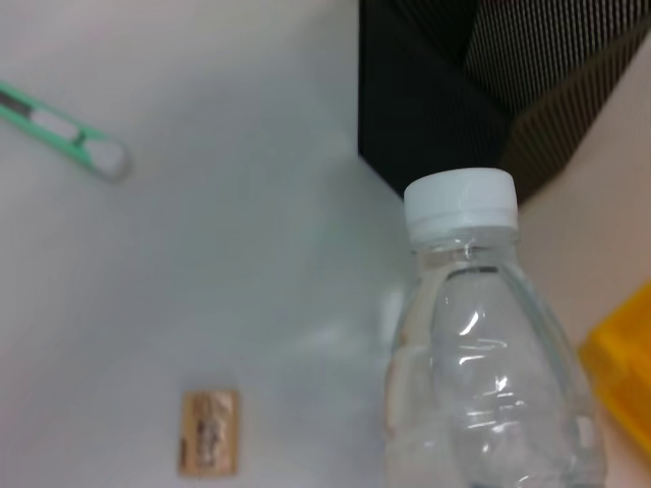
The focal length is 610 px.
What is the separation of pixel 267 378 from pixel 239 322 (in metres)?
0.03

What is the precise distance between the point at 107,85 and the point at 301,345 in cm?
17.0

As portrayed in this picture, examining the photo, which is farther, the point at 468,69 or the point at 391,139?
the point at 468,69

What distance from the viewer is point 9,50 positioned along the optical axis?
329 mm

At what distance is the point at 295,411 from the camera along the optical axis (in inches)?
10.16

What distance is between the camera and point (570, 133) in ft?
0.80

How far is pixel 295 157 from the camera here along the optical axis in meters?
0.30

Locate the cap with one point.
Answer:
(460, 202)

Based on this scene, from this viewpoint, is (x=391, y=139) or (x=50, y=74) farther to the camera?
(x=50, y=74)

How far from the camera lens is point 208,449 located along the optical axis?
0.25 meters

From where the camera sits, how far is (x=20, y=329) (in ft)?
0.90

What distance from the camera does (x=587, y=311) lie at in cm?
27.1

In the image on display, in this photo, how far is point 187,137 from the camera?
12.12 inches

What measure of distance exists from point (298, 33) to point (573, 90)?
0.567 feet

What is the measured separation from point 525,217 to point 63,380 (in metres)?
0.22

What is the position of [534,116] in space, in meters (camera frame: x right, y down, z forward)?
(0.062, -0.040, 0.192)

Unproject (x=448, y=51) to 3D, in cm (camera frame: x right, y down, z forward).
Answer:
(5.2, -8.7, 27.8)
